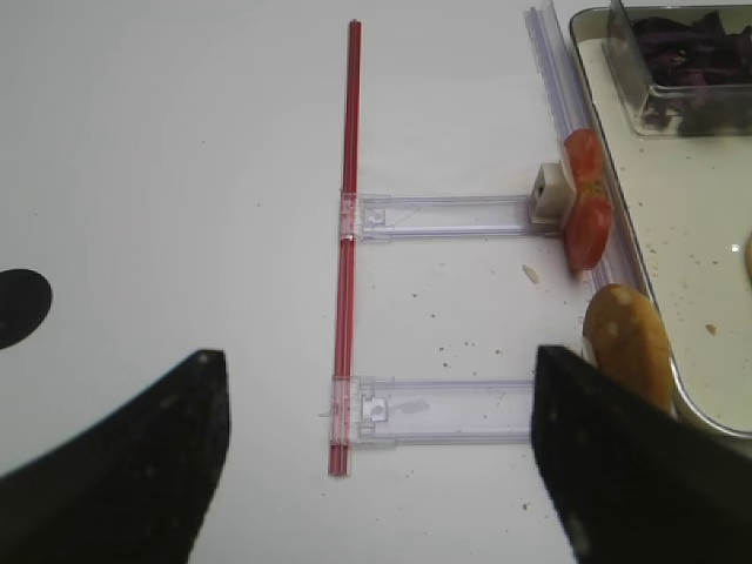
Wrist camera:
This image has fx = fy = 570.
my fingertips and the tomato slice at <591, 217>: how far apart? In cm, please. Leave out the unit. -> 26.3
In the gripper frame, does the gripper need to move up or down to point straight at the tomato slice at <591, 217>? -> down
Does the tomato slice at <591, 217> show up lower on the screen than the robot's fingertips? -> no
